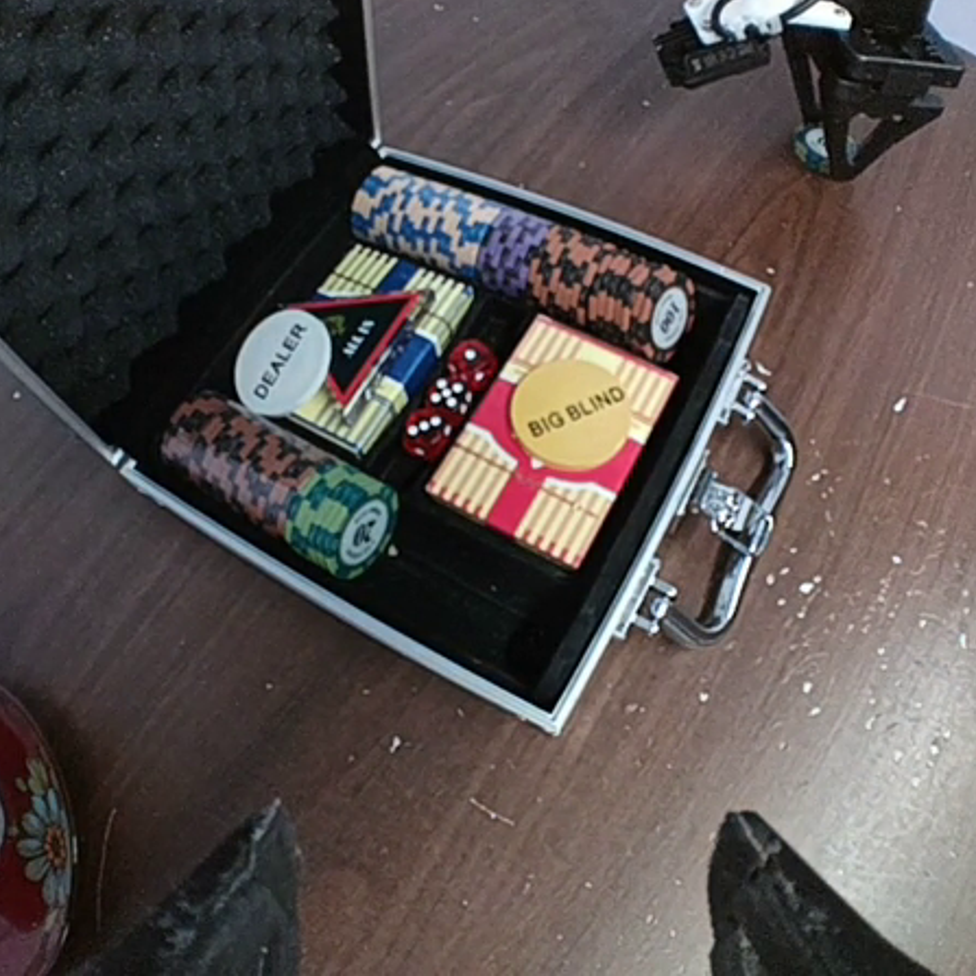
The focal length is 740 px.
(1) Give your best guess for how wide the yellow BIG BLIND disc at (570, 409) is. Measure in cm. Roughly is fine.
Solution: approximately 5 centimetres
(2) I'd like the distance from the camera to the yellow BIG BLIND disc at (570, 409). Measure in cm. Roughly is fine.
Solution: approximately 28 centimetres
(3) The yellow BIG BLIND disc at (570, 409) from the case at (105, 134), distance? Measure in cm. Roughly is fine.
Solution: approximately 20 centimetres
